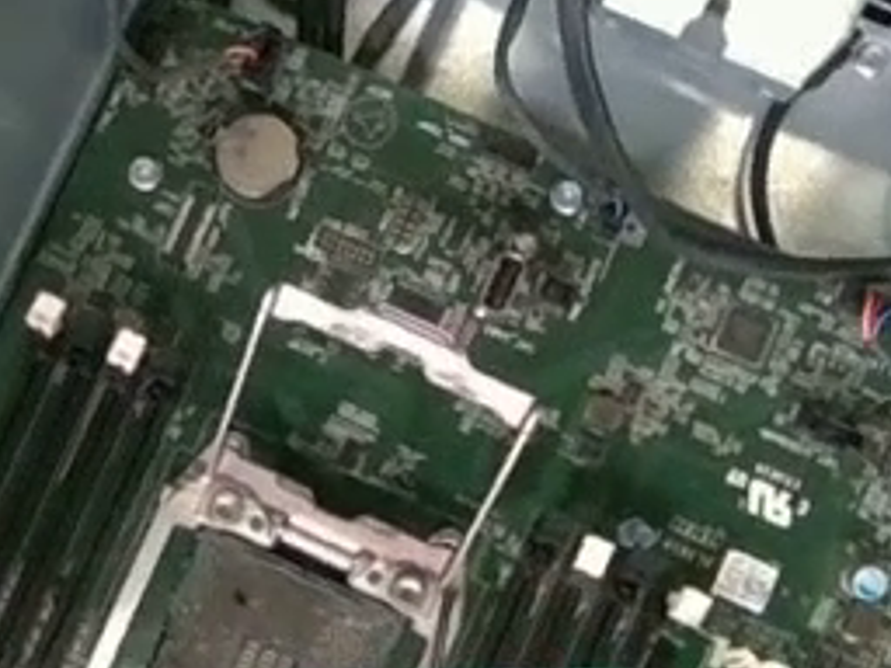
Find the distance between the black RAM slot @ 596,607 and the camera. 31.7 centimetres
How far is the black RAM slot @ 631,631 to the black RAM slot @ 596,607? 1.0 centimetres
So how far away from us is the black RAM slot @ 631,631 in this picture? 31.6 centimetres
